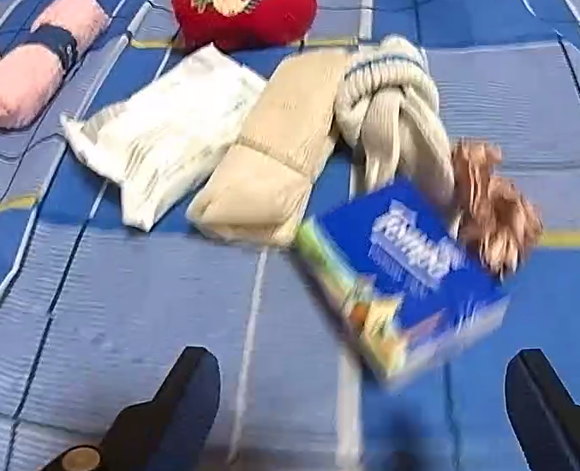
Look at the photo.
Give the 3D distance separating the spot at (x=104, y=292) and the spot at (x=225, y=372). Answer in inches. -> ~2.8in.
Give the 3D distance separating the spot at (x=356, y=99) and the spot at (x=52, y=24). Answer in inches. -> ~9.3in.
Give the 3D distance separating the spot at (x=338, y=209) and the spot at (x=53, y=63). Answer in inches. -> ~9.1in.
Along the viewing direction, how far away is the spot at (x=104, y=292)? Answer in inches. -> ~9.1in.
How far away does the spot at (x=53, y=63) sit from the point where this was shot? Answer in inches. -> ~12.4in.
